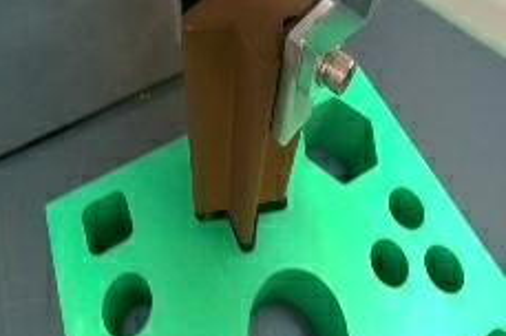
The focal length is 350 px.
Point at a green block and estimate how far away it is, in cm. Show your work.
Location: (405, 306)
Edges: (51, 247), (482, 247)
Size in the image = 482 - 51 = 431 px
Physical size ~ 25.0 cm
Depth = focal length * physical size / size in the image = 350 * 25.0 / 431 = 20.3 cm
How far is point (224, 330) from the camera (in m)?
0.180
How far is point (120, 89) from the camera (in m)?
0.299
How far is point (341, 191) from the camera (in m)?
0.216
